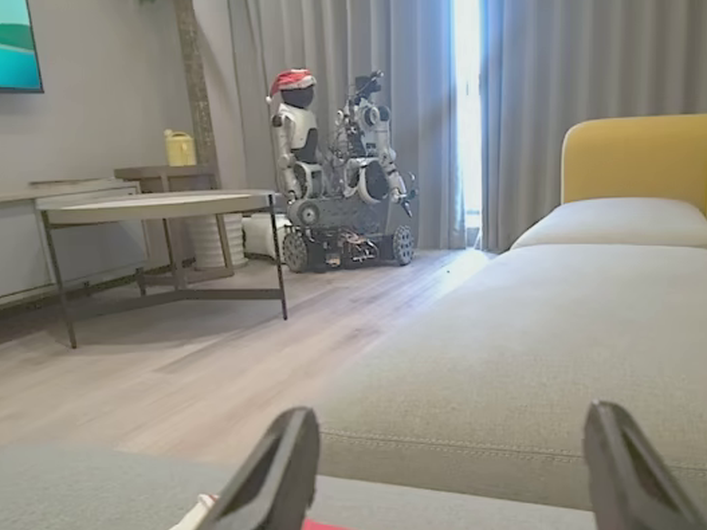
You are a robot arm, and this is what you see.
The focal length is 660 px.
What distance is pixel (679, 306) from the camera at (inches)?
35.3in

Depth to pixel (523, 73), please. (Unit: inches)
142.0in

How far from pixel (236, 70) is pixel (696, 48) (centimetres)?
254.0cm

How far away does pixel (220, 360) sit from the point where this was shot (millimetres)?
2063mm

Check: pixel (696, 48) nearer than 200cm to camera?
nope

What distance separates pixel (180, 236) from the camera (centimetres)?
343.9cm

